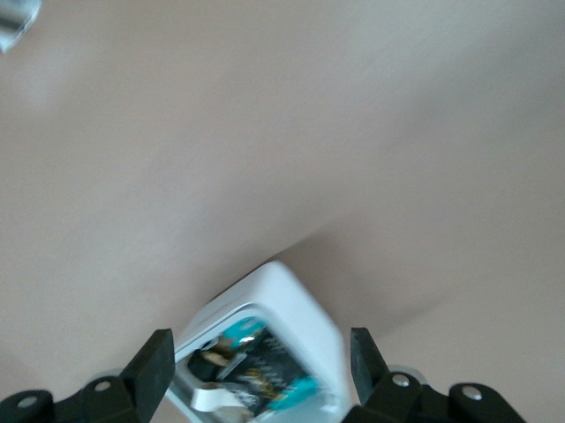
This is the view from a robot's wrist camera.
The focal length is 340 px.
(1) Checking: how far is the point at <130, 146> from the open bin at <305, 304>, in mm? No need to be exact.
Solution: 272
(2) Camera-to-open bin at <305, 304> range, in mm? No need to be exact.
Solution: 385
(3) How far into the scene is the packet at <266, 371>, counting from the camera, in mm? No need to be exact.
Solution: 345
(4) Could you estimate how far the point at <130, 146> is from the camera, in mm? No need to be exact.
Solution: 396
(5) Between the point at <156, 72> and the packet at <266, 371>, what's the distance, in mm? No need to be exact.
Solution: 338
(6) Which sits in front relative to the camera, the point at <28, 230> or the point at <489, 192>?
Solution: point at <489, 192>
(7) Please determine whether the point at <237, 361> is closer to the camera than the point at <200, 263>. Write 1 for yes and 0 for no.
Solution: 1
(8) What distance is the point at <156, 72> from the camera at, in mm? No need to be exact.
Solution: 371
